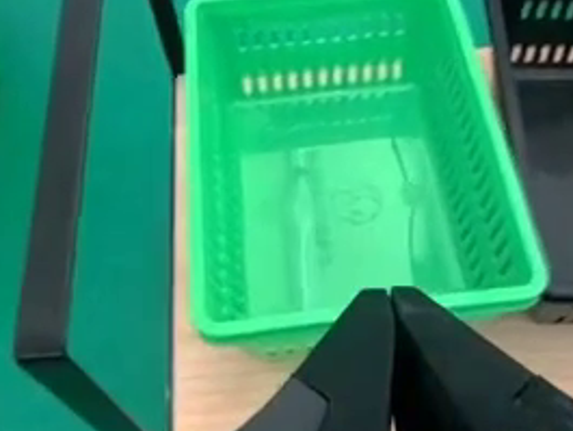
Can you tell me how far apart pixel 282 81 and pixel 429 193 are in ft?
0.285

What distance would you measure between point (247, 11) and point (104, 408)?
0.617 feet

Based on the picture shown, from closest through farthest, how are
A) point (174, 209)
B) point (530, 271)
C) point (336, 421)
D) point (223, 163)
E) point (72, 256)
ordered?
point (336, 421)
point (72, 256)
point (530, 271)
point (223, 163)
point (174, 209)

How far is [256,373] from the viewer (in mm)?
273

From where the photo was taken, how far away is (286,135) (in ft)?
1.068

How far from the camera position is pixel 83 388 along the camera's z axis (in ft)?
0.520

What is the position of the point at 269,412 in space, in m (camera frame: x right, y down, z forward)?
(-0.002, 0.019, 0.067)

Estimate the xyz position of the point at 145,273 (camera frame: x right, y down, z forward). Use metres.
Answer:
(-0.068, 0.028, 0.346)

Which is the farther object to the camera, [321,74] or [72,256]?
[321,74]

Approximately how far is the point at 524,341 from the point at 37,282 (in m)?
0.195

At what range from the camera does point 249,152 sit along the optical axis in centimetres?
32.3

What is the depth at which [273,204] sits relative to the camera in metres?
0.307

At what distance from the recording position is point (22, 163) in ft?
1.272

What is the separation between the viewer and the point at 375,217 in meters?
0.300

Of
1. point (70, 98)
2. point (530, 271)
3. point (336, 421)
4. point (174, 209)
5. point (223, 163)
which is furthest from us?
point (174, 209)

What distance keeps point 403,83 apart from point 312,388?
10.66 inches

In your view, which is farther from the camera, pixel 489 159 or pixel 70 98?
pixel 489 159

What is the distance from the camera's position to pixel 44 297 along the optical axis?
14.7cm

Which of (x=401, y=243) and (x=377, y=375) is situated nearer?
(x=377, y=375)

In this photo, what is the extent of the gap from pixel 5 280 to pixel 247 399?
0.153 meters

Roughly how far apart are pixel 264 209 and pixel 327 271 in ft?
0.135

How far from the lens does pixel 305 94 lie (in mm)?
331

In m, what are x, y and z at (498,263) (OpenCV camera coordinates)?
(0.074, 0.017, 0.242)
